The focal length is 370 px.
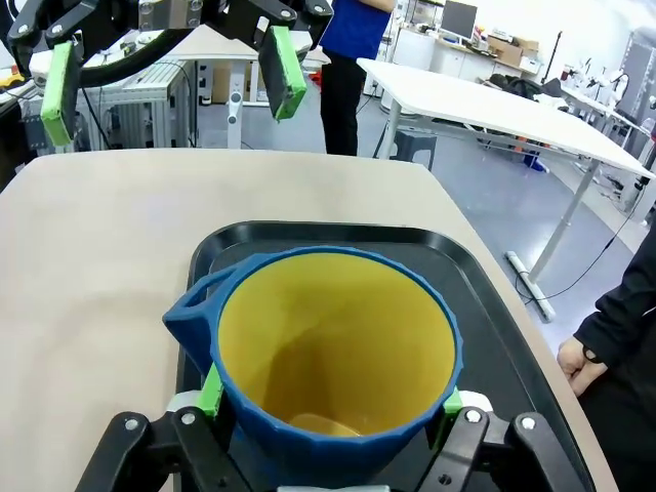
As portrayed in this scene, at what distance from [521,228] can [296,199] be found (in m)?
2.33

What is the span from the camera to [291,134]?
2755 millimetres

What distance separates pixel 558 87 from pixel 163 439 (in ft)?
12.71

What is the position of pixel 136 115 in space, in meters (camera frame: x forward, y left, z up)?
(1.635, 0.990, 0.719)

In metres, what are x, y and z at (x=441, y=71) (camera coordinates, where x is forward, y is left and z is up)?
(3.418, -1.173, 1.918)

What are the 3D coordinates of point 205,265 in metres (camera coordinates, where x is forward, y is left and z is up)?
(0.298, 0.103, -0.009)

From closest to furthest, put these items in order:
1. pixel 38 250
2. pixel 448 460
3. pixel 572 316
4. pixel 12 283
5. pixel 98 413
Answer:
1. pixel 448 460
2. pixel 98 413
3. pixel 12 283
4. pixel 38 250
5. pixel 572 316

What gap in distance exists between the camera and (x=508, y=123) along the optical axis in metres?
0.92

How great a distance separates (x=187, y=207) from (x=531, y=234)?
2442 millimetres

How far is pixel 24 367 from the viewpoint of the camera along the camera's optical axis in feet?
0.64

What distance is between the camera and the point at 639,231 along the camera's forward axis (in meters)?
2.77

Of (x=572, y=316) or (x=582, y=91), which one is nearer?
(x=572, y=316)

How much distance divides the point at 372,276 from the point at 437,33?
425.9 centimetres

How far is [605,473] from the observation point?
19.7cm

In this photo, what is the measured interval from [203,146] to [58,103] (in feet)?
8.27

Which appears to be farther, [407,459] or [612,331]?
[612,331]

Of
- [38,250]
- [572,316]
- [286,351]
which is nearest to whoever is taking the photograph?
[286,351]

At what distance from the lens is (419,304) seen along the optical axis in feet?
0.40

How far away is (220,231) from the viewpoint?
32.0 cm

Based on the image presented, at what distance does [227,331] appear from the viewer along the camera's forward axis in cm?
10.7

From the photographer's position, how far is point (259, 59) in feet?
0.51

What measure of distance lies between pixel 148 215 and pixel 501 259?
2.01 meters

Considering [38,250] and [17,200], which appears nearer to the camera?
[38,250]
